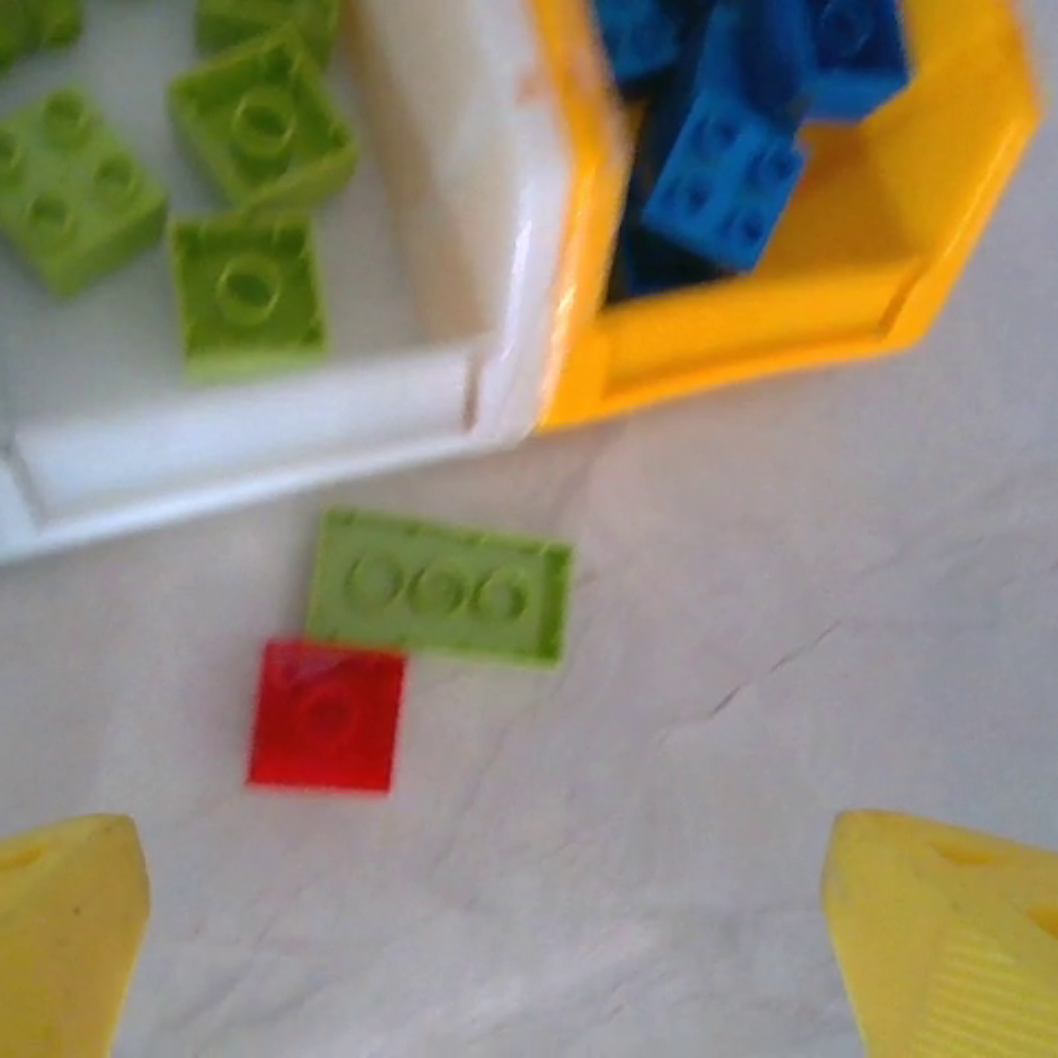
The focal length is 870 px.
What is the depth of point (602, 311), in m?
0.189
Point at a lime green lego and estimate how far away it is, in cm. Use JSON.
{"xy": [51, 175], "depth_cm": 18.0}
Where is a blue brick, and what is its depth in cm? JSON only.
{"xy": [825, 56], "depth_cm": 20.2}
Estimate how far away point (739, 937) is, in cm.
23.9
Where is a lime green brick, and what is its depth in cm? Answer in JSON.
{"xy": [256, 115], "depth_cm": 19.6}
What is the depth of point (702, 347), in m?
0.206
